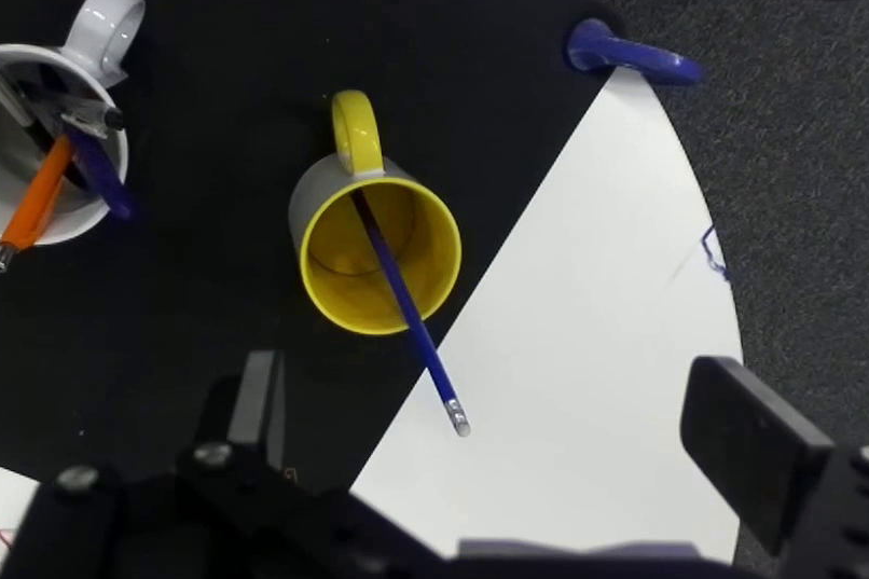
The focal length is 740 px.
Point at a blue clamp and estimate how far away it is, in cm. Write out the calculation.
Pixel: (598, 50)
Edge pixels: (568, 41), (695, 63)
Size in pixels = sqrt((695 - 568)^2 + (63 - 41)^2) = 129 px
True size ≈ 7.3 cm
Distance from the camera = focal length * true size / size in pixels = 740 * 7.3 / 129 = 41.9 cm
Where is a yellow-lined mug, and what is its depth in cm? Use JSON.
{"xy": [340, 269], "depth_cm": 45.9}
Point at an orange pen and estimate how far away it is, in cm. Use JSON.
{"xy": [28, 222], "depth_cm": 33.2}
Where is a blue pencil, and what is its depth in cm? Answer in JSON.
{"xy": [373, 228], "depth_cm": 40.6}
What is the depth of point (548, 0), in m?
0.432
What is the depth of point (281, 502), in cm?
10.2
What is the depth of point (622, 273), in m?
0.498
